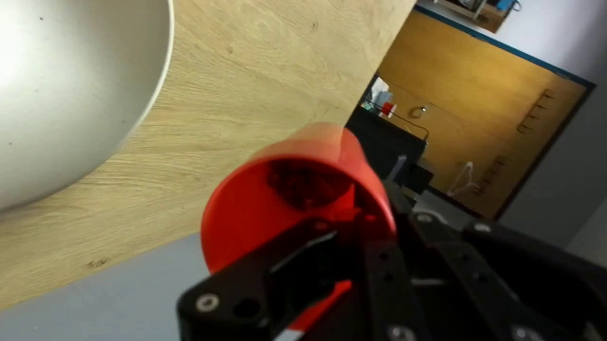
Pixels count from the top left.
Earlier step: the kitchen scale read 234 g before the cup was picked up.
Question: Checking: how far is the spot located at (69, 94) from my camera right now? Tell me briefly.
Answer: About 20.1 cm from the camera.

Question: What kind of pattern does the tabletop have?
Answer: Light wood grain.

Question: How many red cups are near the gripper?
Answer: Just one.

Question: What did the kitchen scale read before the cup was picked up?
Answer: 234 g.

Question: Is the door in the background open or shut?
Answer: The door in the background appears to be shut.

